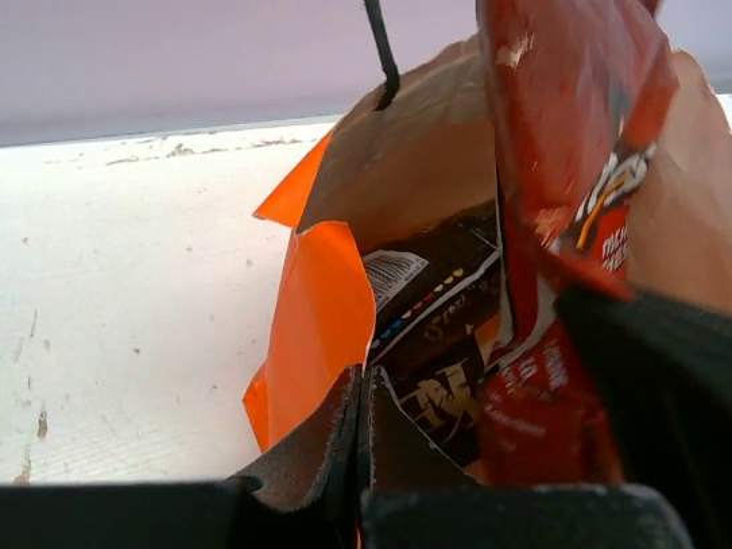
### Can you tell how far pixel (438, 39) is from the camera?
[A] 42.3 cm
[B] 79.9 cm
[A]

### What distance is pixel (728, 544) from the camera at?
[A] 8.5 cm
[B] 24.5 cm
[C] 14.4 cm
[A]

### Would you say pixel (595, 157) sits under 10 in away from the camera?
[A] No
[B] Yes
[B]

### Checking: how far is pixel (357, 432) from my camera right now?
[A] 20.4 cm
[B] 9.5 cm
[B]

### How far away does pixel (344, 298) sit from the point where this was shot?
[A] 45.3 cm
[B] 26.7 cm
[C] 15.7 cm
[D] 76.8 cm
[C]

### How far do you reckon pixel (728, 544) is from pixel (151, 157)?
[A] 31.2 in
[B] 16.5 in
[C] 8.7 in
[B]

